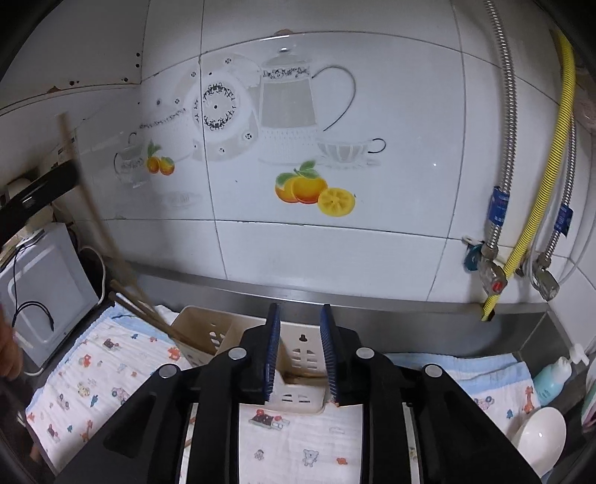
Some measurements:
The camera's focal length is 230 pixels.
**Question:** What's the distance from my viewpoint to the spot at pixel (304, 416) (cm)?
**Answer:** Approximately 26.9 centimeters.

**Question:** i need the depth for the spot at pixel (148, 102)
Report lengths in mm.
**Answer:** Approximately 242 millimeters.

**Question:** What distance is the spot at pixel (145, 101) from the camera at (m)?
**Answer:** Approximately 0.240 meters.

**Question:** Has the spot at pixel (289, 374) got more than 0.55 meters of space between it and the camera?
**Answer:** Nope.

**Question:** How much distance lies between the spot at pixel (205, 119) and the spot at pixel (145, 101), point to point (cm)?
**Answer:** Approximately 13.5 centimeters.

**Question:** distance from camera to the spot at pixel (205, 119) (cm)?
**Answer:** Approximately 24.8 centimeters.

